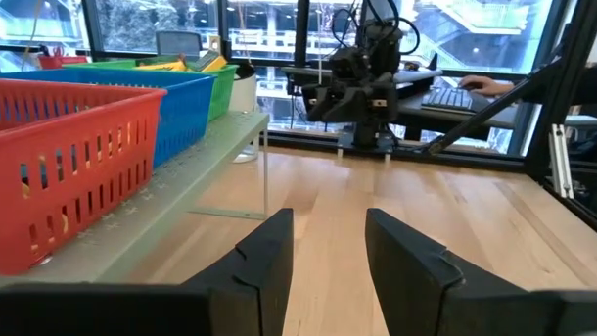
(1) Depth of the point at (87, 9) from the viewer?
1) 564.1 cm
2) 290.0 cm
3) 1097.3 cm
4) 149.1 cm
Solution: 2) 290.0 cm
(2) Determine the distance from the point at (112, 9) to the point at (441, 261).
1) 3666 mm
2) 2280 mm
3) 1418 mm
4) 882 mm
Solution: 1) 3666 mm
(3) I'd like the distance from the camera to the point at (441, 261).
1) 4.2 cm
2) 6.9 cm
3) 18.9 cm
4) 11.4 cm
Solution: 2) 6.9 cm
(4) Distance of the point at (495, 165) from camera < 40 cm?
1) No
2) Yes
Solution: 1) No
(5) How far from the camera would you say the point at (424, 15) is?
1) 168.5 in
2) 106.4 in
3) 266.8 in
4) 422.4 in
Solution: 2) 106.4 in
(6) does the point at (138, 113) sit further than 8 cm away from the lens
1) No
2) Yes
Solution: 2) Yes
